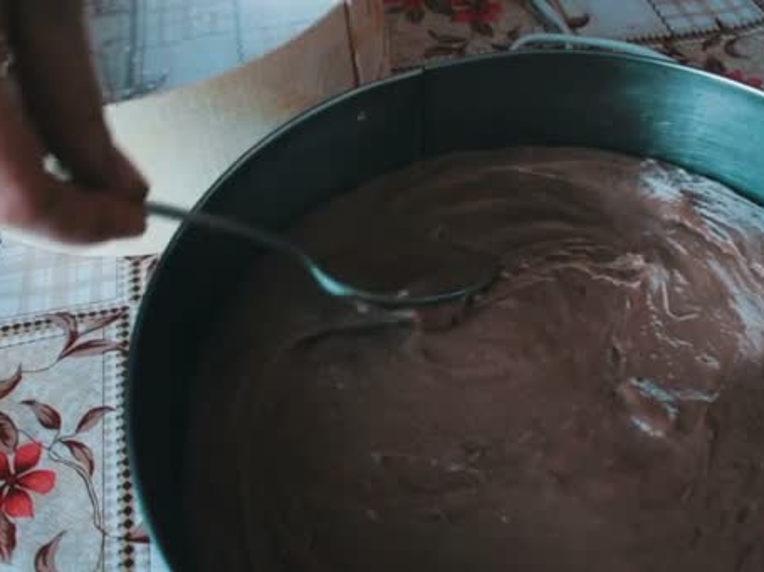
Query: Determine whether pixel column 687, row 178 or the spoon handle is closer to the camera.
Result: the spoon handle
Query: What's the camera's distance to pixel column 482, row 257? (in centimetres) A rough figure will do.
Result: about 38 cm
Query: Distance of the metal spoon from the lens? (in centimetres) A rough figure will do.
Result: about 36 cm
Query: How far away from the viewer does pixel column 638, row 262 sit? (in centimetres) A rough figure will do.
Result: about 38 cm
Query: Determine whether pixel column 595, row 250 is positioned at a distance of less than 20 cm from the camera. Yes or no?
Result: no
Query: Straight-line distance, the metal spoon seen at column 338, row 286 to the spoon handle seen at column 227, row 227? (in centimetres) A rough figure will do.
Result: about 6 cm
